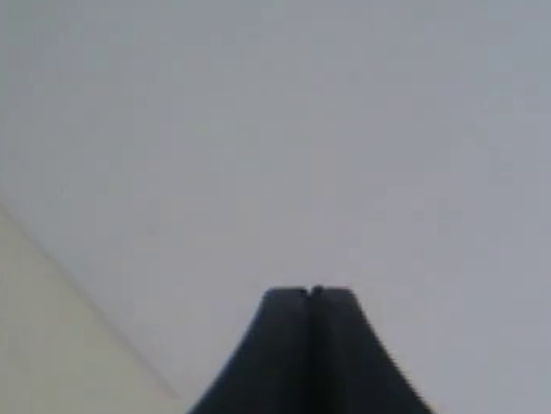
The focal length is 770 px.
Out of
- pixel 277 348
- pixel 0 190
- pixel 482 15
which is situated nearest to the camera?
pixel 277 348

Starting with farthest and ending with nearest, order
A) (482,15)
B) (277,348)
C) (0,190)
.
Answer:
(0,190), (482,15), (277,348)

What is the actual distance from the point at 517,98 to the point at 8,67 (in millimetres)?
418

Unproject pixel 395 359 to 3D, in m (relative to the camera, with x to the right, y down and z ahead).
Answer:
(0.109, 0.137, 0.714)

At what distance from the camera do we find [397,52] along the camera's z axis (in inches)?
24.45

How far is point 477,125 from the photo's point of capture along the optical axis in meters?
0.64

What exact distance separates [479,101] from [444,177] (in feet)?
0.23

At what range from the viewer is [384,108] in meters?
0.64

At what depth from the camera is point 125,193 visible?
67.2 centimetres

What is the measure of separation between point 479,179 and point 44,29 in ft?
1.25

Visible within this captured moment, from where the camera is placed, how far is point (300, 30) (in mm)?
619

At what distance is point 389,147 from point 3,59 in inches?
12.80

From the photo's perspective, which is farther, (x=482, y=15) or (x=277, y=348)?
(x=482, y=15)

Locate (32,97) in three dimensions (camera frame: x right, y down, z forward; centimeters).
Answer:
(-20.1, -9.1, 64.8)

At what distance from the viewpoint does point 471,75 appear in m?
0.62

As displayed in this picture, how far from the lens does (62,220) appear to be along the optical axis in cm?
68.3

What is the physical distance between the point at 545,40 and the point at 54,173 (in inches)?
16.61

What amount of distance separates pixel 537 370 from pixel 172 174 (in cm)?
37.2

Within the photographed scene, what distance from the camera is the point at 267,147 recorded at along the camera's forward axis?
0.65m

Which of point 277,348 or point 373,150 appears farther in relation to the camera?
point 373,150

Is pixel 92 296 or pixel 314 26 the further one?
pixel 92 296

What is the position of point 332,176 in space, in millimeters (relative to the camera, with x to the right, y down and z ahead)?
(48, -26, 659)

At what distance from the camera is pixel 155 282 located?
69.8 centimetres
